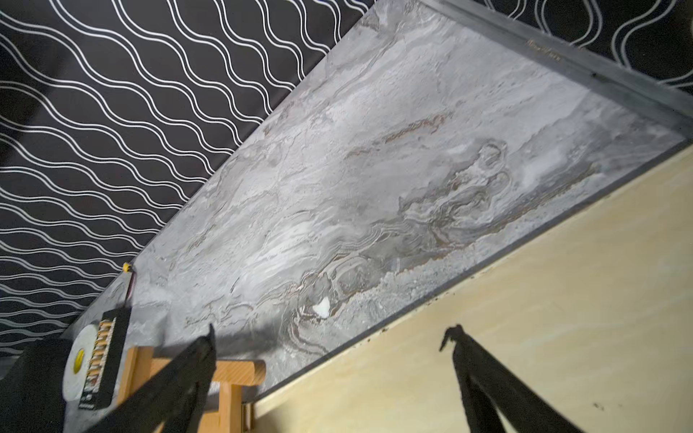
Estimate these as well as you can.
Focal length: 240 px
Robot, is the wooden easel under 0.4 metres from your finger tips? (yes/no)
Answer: Yes.
